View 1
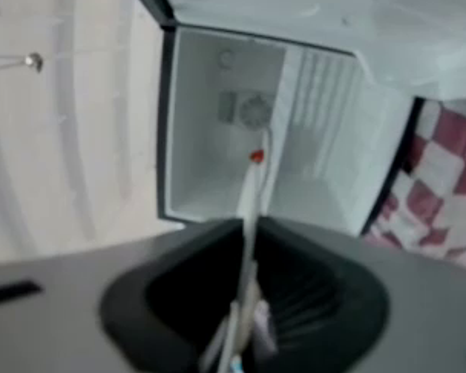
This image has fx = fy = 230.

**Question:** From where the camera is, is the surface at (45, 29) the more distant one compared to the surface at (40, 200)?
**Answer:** Nope

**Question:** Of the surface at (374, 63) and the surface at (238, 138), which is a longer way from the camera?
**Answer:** The surface at (238, 138)

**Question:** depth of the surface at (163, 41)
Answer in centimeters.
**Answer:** About 29.5 centimetres

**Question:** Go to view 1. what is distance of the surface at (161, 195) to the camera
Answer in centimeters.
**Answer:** About 46.4 centimetres

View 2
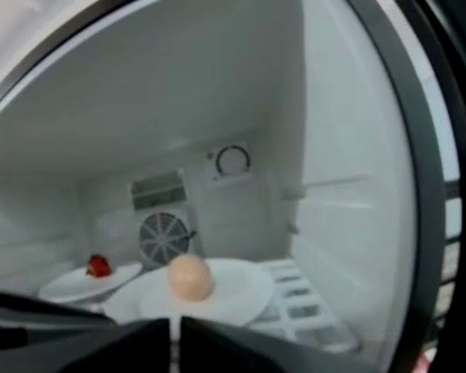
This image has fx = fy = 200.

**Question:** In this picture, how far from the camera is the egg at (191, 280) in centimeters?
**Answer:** About 15.2 centimetres

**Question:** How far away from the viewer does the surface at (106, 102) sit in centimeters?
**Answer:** About 13.2 centimetres

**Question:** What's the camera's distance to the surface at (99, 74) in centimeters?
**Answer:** About 10.4 centimetres

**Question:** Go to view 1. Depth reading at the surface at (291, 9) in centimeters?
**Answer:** About 18.3 centimetres

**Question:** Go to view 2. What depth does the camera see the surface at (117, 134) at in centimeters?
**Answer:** About 18.5 centimetres

